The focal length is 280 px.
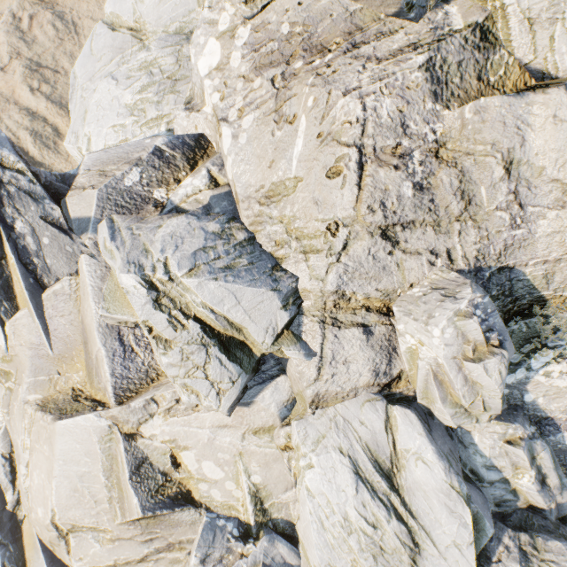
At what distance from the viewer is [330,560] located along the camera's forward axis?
813cm

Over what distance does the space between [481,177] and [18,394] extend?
1611 cm

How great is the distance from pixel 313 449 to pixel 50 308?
379 inches

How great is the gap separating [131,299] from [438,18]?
10.8 metres

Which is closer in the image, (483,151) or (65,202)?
(483,151)

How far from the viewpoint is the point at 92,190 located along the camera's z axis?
9086 mm

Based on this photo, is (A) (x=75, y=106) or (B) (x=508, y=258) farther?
(A) (x=75, y=106)

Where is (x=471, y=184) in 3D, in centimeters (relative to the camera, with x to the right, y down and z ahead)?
(501, -263, 754)

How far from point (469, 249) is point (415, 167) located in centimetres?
271

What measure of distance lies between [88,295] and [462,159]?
38.5 feet

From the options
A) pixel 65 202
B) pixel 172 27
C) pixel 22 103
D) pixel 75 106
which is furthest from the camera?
pixel 22 103

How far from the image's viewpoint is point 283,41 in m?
8.00

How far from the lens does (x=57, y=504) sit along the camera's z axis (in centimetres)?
983

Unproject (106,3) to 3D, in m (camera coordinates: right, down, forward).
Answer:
(-8.80, -13.91, 14.11)

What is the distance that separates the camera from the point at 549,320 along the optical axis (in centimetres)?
805

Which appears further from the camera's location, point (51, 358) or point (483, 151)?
point (51, 358)

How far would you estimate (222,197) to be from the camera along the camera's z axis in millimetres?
8938

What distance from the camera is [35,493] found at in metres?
9.98

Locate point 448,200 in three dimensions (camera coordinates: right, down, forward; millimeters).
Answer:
(4460, -2236, 7652)

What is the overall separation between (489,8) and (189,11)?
11.8m

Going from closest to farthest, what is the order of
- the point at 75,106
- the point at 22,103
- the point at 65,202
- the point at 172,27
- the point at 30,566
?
the point at 65,202 → the point at 30,566 → the point at 172,27 → the point at 75,106 → the point at 22,103

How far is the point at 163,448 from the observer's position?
9383mm

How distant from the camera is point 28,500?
10.2 meters
